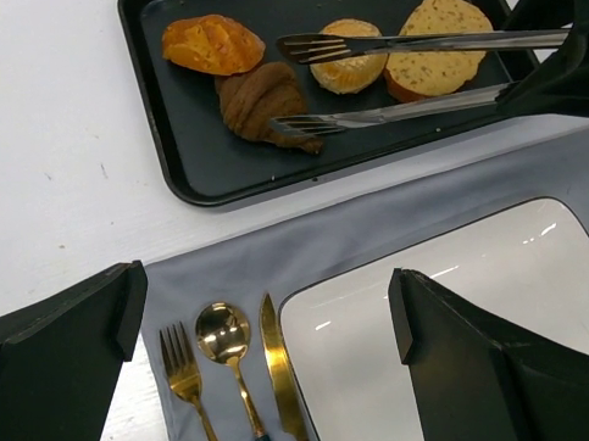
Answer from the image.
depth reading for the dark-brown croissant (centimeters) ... 37.8
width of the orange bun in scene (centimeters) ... 4.4
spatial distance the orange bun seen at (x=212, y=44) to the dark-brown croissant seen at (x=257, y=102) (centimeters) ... 5.7
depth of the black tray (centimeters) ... 42.1
